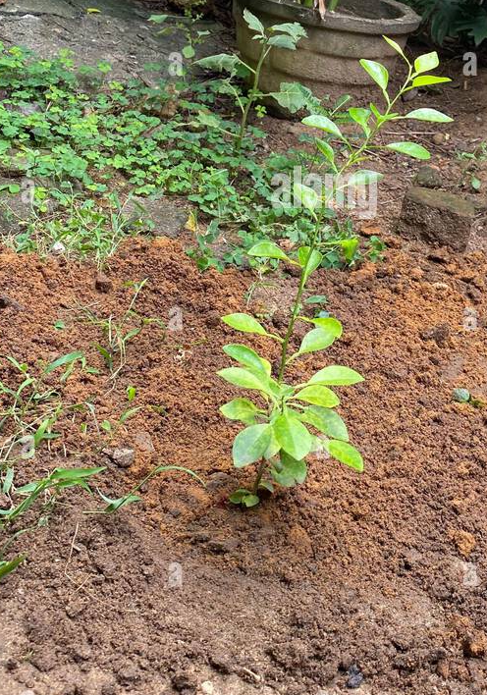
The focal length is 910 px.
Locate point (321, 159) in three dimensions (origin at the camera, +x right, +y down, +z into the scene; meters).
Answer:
(0.25, -0.61, 2.90)

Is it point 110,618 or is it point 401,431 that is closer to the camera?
point 110,618

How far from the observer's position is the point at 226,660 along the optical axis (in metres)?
1.54

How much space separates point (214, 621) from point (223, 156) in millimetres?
1670

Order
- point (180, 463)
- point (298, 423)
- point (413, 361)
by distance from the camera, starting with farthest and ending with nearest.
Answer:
point (413, 361), point (180, 463), point (298, 423)

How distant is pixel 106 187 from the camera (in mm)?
2675

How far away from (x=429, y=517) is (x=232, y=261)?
942mm

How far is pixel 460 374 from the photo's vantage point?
2.19m

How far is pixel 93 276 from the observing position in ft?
7.49

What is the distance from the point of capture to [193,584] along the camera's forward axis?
5.34ft

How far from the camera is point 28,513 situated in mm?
1702

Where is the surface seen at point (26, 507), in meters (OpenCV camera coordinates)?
(-0.38, 0.27, 1.68)

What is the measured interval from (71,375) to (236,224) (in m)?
0.87

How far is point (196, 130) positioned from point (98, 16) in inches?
43.5

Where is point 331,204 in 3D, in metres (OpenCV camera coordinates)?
(0.26, -0.42, 2.67)

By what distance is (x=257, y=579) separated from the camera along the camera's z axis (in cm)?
166

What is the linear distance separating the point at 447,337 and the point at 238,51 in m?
1.64

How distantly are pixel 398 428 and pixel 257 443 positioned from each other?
544mm

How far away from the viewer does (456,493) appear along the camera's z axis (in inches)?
73.4

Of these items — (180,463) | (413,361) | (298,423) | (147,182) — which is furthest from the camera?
(147,182)

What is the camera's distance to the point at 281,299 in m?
2.37

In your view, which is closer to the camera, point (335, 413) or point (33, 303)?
point (335, 413)

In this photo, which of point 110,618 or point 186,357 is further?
point 186,357
